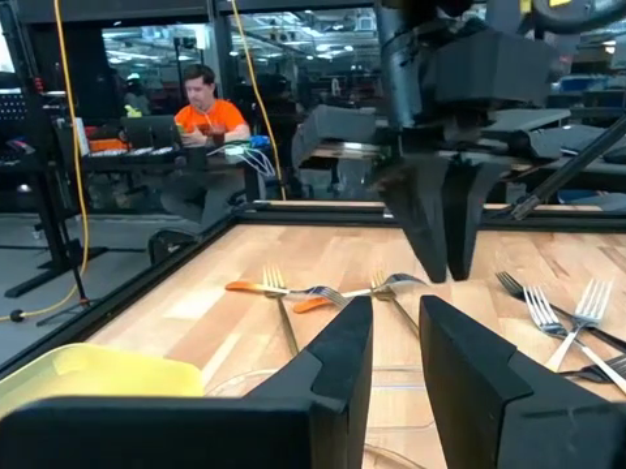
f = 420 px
In gripper-forward terms, how far away is the orange handle near (x=305, y=306) from the tips? Reply in plain English.
Moving straight along its axis, the tool tip reaches the level of the orange handle near (x=305, y=306) after 13.3 inches.
In image terms, is the orange handle near (x=305, y=306) left of the end effector? Reply YES or NO.
YES.
